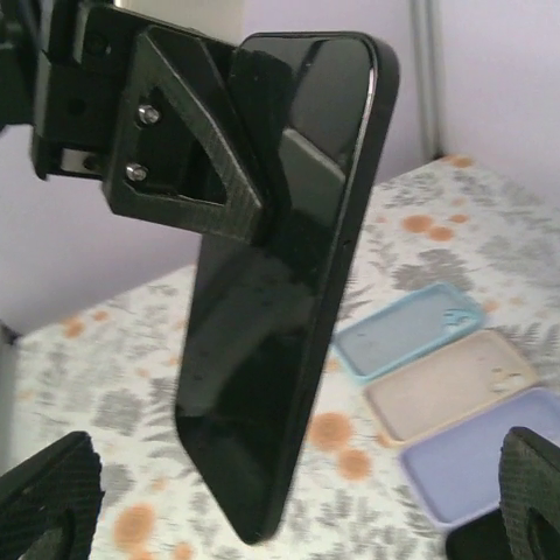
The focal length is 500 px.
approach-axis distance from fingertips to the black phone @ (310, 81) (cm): 6
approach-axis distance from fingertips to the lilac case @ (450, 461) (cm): 25
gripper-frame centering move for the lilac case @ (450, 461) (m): right: 0.12, down: 0.24
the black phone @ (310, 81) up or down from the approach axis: up
